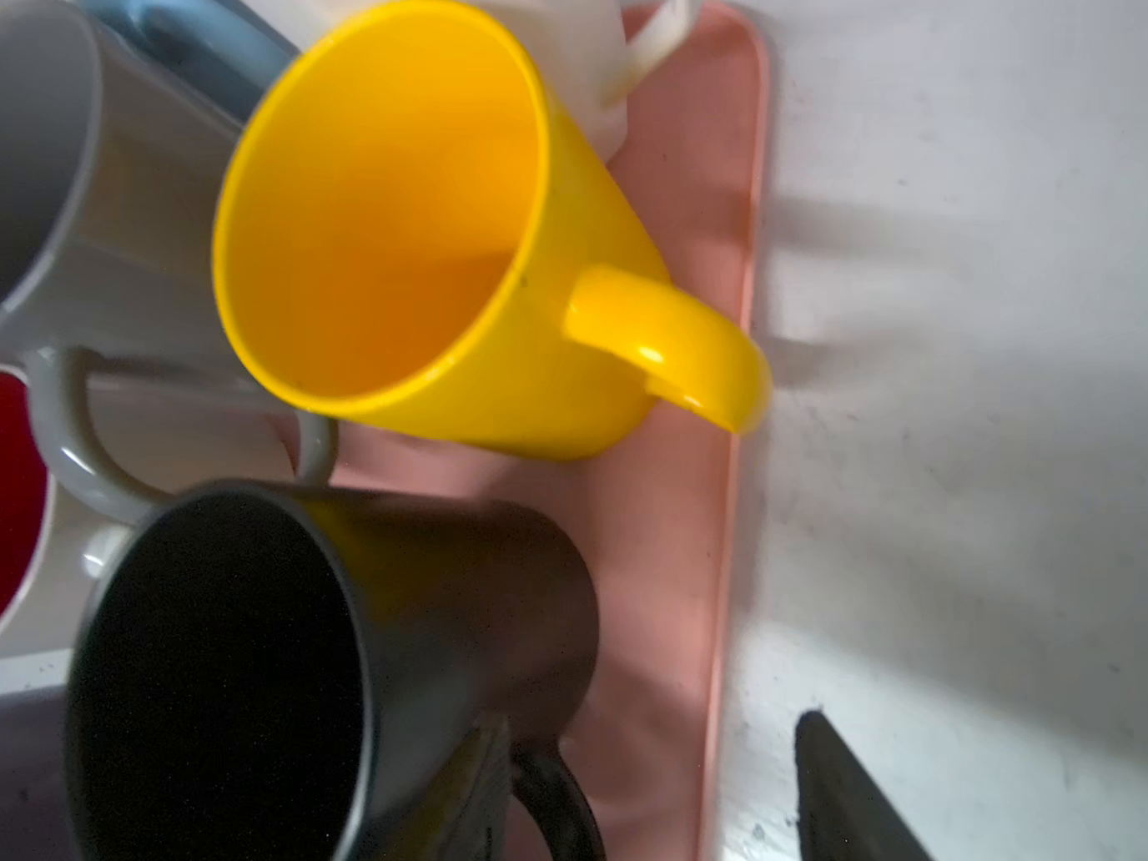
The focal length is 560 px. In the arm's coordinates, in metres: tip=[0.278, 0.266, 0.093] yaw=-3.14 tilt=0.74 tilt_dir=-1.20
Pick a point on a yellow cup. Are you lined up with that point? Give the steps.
Yellow cup: at (389, 221)
Going straight down, the gripper lands at: (726, 658)
Gap right in the image ~ -0.072 m
Gap up in the image ~ 0.107 m
Image right, in the arm's axes = (cos(yaw), sin(yaw)) = (cos(-3.14), sin(-3.14)) = (-1.000, -0.002)
Image up, in the arm's axes = (-sin(yaw), cos(yaw)) = (0.002, -1.000)
Move = gap right * image right + gap up * image up = -0.072 * (-1.000, -0.002) + 0.107 * (0.002, -1.000) = (0.072, -0.107) m
Target = tip + move = (0.278, 0.266) + (0.072, -0.107) = (0.350, 0.159) m
Distance to move = sqrt(0.072**2 + (-0.107)**2) = 0.129 m
Lined up (within 0.02 m)? 0.129 >= 0.02, so no
